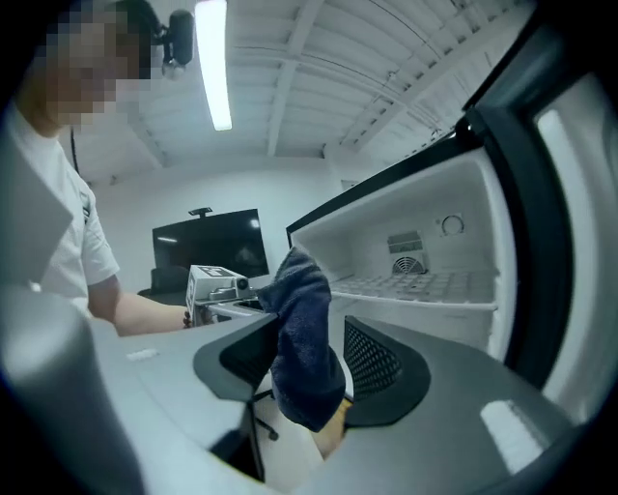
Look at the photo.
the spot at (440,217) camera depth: 0.25m
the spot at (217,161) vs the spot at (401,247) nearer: the spot at (401,247)
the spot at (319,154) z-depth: 2.35m
